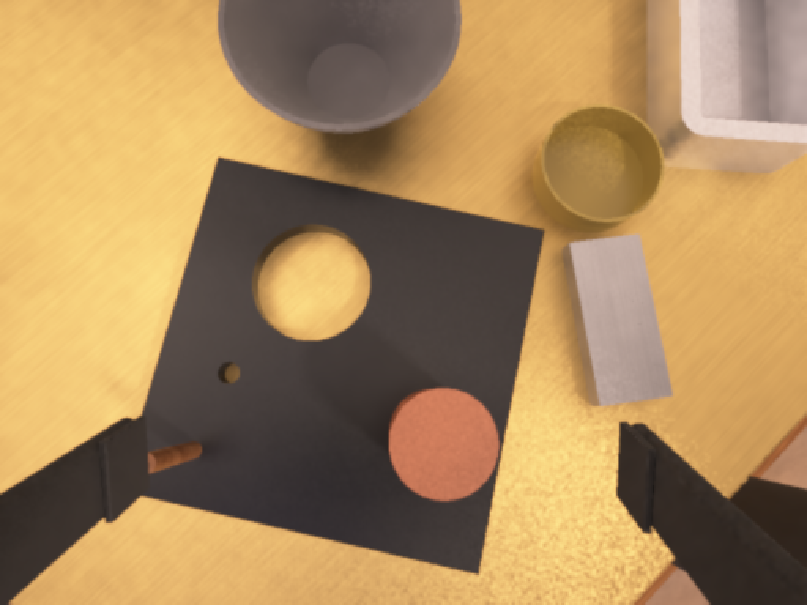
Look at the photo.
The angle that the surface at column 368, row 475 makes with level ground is 0°.
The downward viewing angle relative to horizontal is 81°.
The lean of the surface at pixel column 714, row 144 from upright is 2°.
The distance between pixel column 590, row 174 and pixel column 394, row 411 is 0.135 m.
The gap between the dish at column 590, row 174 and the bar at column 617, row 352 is 0.005 m.
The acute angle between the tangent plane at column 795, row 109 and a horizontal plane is 90°.
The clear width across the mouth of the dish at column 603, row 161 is 0.049 m.
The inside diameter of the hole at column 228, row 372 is 0.009 m.
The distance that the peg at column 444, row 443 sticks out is 0.052 m.
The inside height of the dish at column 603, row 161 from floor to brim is 0.016 m.
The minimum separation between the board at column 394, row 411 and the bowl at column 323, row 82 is 0.021 m.
